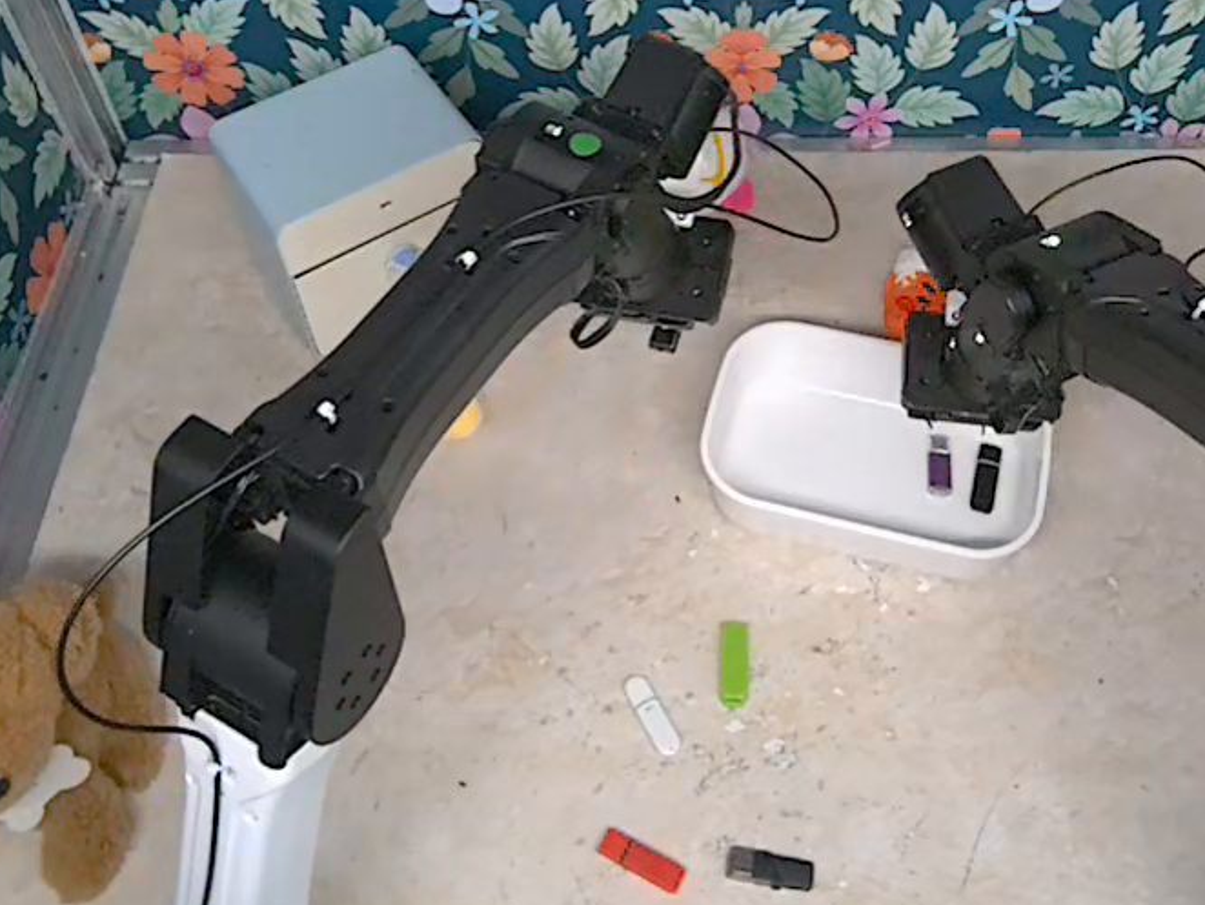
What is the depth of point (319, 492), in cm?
51.4
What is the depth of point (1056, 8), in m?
1.158
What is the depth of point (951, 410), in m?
0.853
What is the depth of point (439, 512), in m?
0.993
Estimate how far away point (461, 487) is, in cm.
101.0
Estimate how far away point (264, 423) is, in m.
0.537
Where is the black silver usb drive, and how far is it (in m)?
(754, 865), 0.832 m
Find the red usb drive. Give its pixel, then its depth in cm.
(654, 867), 83.6 cm
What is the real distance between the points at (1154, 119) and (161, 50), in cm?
91.6
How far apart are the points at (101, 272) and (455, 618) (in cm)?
48.7
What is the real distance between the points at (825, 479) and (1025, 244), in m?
0.350
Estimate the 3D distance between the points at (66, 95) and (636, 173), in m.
0.772
